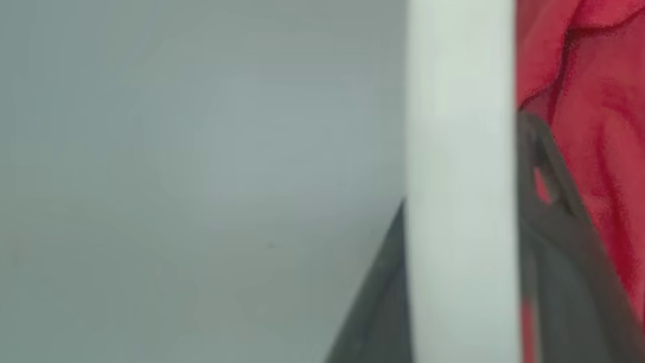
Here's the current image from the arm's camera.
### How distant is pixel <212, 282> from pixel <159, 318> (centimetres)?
It's about 2.3 cm.

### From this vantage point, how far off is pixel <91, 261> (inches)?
It's 9.9 in away.

